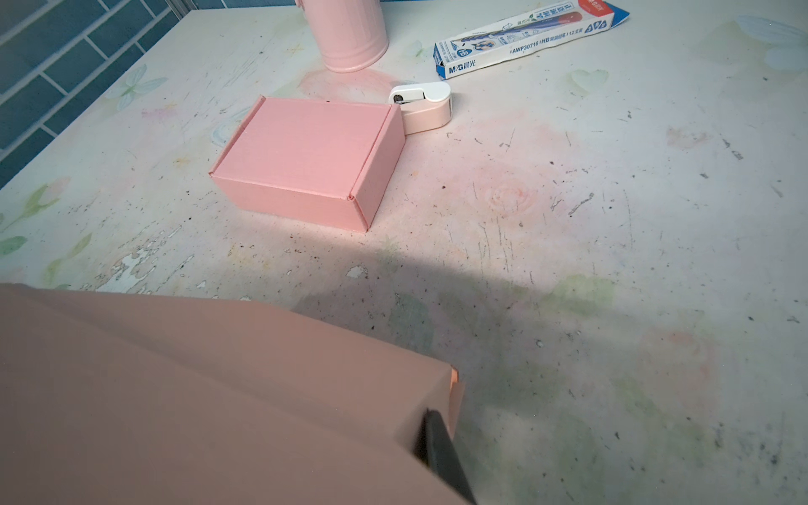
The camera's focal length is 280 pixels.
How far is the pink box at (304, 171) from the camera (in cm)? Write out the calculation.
Actual span ≈ 11.0 cm
Edge pixels: (295, 218), (318, 100)
Span in pixels = √((318 − 295)² + (218 − 100)²) = 120 px
Depth = focal length × actual span / span in pixels = 280 × 11.0 / 120 = 25.7 cm
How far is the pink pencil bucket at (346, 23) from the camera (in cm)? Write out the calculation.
Actual span ≈ 8.6 cm
Edge pixels: (314, 38), (383, 22)
Span in pixels = √((383 − 314)² + (38 − 22)²) = 71 px
Depth = focal length × actual span / span in pixels = 280 × 8.6 / 71 = 33.9 cm
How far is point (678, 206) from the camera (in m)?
0.214
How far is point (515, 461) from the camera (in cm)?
16.5
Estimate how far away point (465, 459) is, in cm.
16.9
